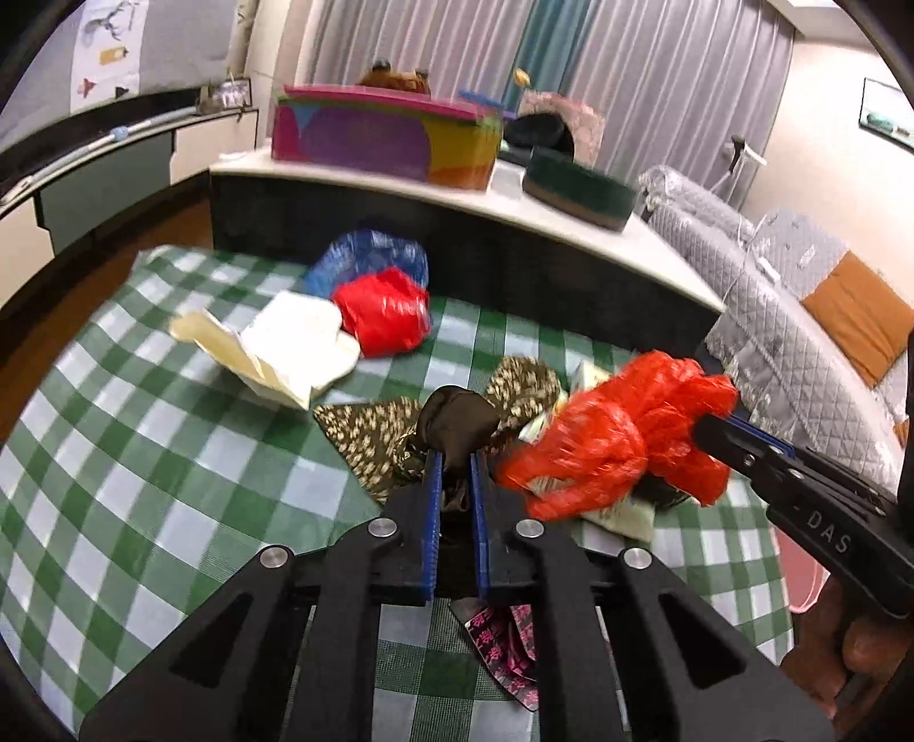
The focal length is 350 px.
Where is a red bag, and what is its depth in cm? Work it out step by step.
Position in the image: (385, 307)
Opposite edges: (344, 329), (428, 297)
Apparent size = √((428 − 344)² + (329 − 297)²) = 90 px
Actual size ≈ 6.9 cm
Depth = focal length × actual size ÷ apparent size = 350 × 6.9 ÷ 90 = 26.8 cm
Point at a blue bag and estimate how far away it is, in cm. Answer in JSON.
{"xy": [357, 253], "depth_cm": 27.0}
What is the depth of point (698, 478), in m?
0.146
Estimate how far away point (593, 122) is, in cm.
62.6
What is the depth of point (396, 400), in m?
0.232
